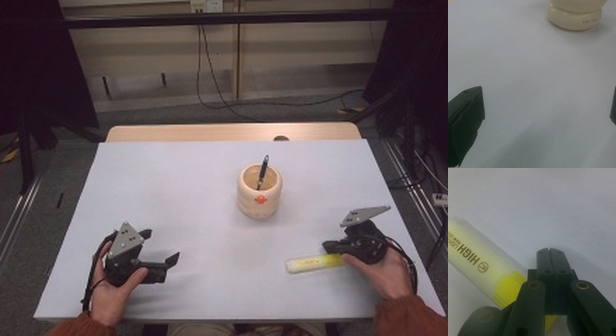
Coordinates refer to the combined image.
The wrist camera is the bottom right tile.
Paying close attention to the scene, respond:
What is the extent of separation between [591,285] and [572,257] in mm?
46

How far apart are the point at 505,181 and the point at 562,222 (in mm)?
72

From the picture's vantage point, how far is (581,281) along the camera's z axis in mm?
73

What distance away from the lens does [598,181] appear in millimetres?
136

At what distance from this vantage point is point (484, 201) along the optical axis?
0.143m

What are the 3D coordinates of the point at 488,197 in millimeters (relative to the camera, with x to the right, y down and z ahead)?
(-41, -52, 144)

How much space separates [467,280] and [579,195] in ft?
0.386

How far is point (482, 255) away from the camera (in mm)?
117

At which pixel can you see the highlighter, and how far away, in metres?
(472, 262), 0.116 metres

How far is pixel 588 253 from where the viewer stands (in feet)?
0.374

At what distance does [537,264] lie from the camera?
8.4 centimetres

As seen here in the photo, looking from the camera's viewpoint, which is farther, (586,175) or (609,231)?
(586,175)

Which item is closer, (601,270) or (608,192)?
(601,270)

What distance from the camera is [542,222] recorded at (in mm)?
128

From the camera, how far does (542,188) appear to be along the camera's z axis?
0.140 meters

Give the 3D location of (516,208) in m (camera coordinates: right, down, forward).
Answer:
(-0.013, -0.038, 0.136)

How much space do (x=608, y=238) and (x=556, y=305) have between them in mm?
72

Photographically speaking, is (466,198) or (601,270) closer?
(601,270)
